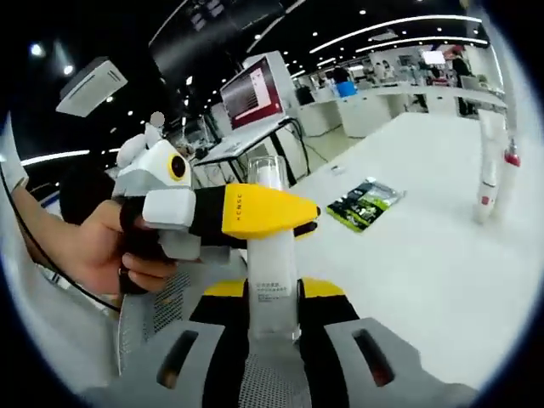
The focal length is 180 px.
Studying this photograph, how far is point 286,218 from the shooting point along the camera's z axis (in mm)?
86

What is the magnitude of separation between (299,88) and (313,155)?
1614 mm

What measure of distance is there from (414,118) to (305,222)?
1.030 m

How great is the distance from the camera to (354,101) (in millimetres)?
2298

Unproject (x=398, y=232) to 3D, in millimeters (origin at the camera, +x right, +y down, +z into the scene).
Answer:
(214, 55, 252)

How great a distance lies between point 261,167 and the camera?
0.119 metres

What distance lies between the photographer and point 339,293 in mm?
81

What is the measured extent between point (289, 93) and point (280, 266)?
15.116 ft

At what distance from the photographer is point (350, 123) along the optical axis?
2.644 m

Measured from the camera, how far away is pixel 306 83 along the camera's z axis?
183.04 inches

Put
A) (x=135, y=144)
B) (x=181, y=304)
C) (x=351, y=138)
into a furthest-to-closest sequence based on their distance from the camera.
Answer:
(x=351, y=138) > (x=181, y=304) > (x=135, y=144)

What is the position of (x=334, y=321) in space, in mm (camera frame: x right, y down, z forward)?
(26, 51, 61)

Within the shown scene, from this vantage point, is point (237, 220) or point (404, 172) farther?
point (404, 172)

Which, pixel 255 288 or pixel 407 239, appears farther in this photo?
pixel 407 239

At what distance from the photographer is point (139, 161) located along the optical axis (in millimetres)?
120

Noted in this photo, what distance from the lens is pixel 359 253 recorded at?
258 millimetres

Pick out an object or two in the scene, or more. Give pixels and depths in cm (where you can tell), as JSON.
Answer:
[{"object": "clear cap", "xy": [266, 172]}, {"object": "green packet", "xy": [365, 202], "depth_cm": 34.6}, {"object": "white tube", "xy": [489, 174]}]

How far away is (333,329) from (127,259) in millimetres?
154
